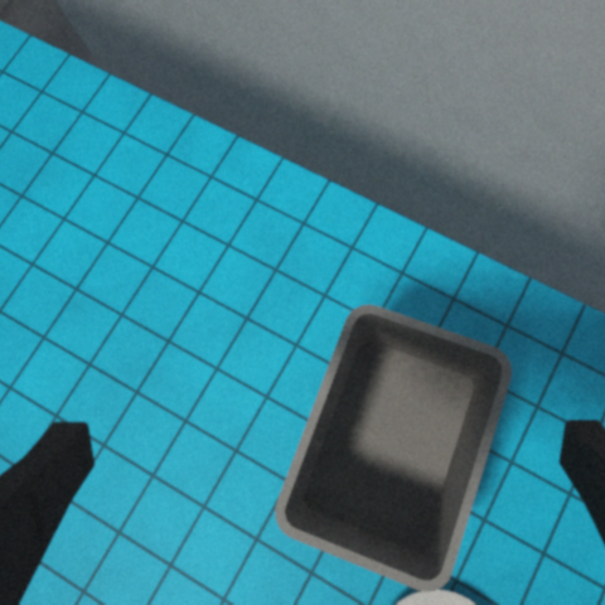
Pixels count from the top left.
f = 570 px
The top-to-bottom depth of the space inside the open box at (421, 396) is 7 centimeters.
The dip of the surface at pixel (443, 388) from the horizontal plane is 0 degrees.
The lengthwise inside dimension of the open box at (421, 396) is 9 centimeters.
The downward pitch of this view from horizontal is 74 degrees.
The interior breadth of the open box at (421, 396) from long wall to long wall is 7 centimeters.
